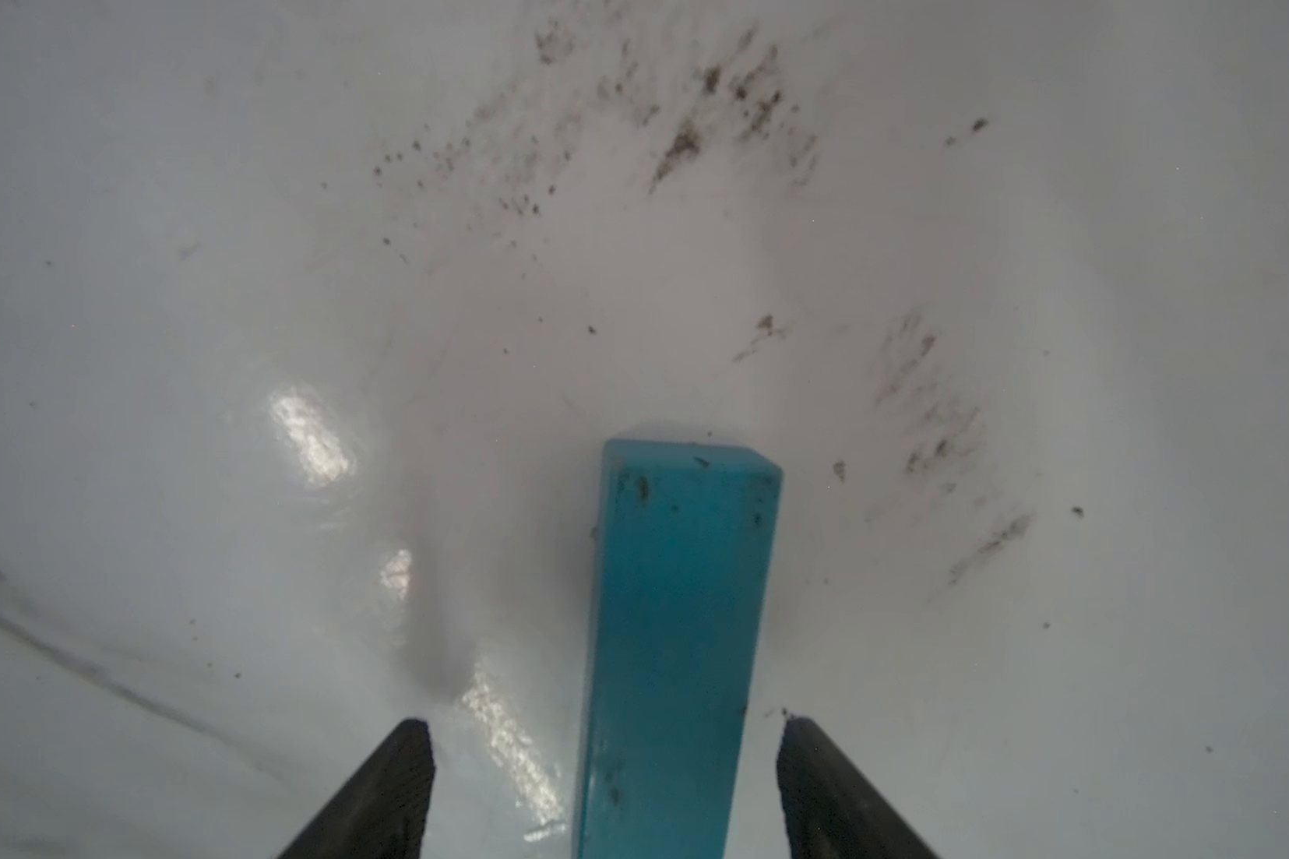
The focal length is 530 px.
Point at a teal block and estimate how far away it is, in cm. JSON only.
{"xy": [689, 504], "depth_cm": 8.6}
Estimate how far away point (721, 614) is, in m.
0.09
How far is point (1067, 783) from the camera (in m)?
0.13
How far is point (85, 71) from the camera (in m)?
0.08
